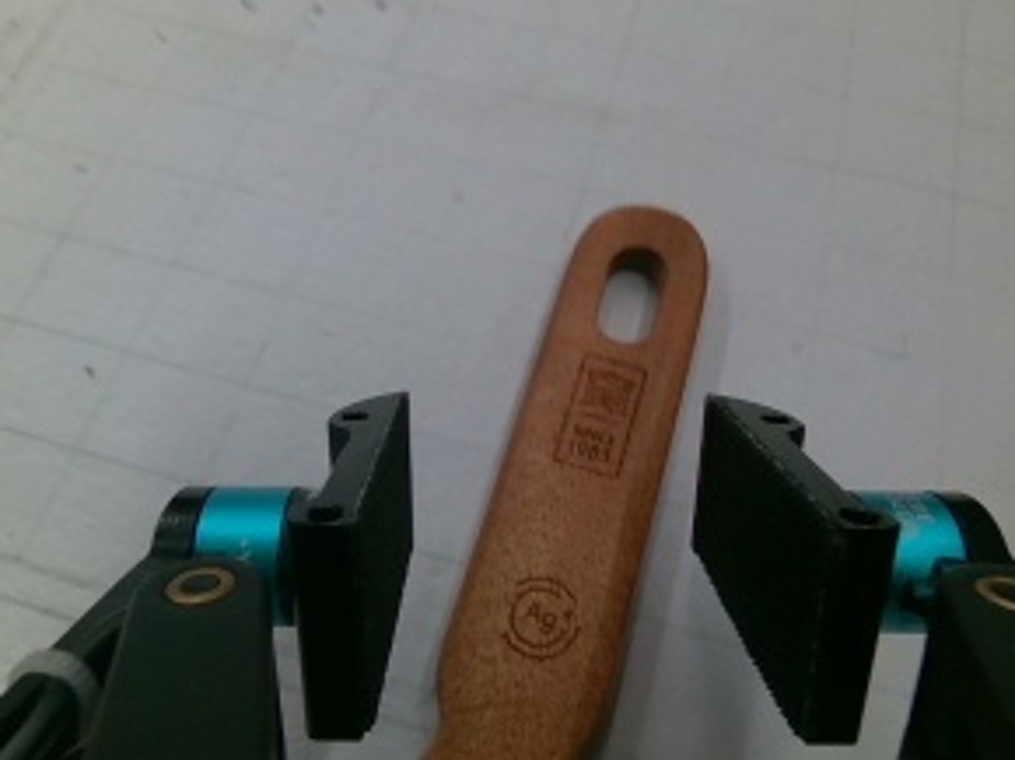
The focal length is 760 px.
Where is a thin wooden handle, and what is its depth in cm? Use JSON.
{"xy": [537, 635], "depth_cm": 11.1}
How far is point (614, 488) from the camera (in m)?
0.12
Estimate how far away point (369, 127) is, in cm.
15.8
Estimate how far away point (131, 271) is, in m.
0.14
